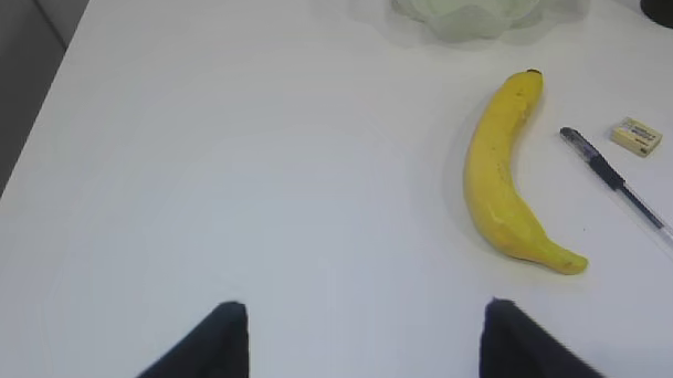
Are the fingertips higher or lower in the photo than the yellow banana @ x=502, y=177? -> lower
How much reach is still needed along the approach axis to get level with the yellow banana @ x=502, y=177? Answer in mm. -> approximately 269 millimeters
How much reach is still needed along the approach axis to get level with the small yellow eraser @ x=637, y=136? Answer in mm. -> approximately 326 millimeters
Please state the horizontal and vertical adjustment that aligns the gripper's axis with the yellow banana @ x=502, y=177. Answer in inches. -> right: 4.0 inches, then down: 2.1 inches
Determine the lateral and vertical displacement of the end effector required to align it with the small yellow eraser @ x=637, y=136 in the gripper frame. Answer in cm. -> right: 22.1 centimeters, then down: 3.9 centimeters
